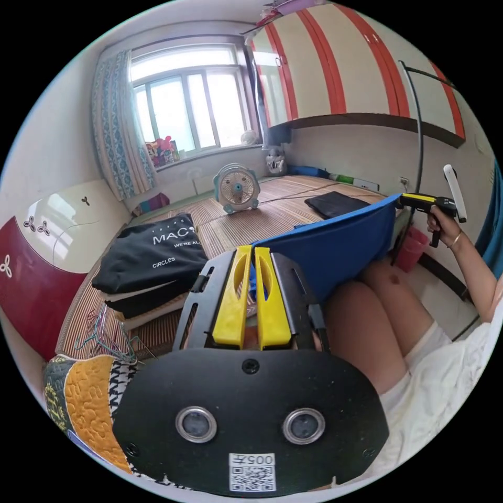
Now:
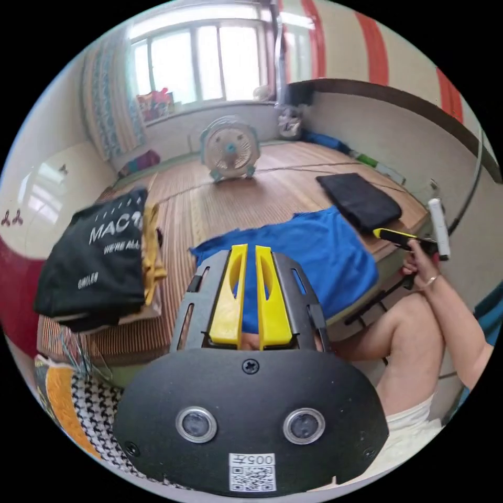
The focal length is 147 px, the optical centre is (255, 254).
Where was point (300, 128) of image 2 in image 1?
[284, 164]
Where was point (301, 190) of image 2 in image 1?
[295, 212]
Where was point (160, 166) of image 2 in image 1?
[170, 207]
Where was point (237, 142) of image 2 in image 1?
[242, 182]
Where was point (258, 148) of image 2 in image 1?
[258, 185]
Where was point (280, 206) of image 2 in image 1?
[283, 224]
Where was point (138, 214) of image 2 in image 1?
[192, 227]
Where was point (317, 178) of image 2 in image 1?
[306, 201]
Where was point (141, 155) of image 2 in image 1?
[152, 197]
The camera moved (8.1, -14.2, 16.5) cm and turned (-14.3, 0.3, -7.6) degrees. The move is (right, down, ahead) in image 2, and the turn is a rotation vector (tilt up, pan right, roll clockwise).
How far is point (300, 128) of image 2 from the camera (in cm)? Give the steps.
Match in image 1: (284, 164)
Lens distortion: too large to triangulate
Estimated depth ≈ 125.1 cm
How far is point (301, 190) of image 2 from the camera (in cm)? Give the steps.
Match in image 1: (295, 212)
Lens distortion: too large to triangulate
Estimated depth ≈ 61.5 cm
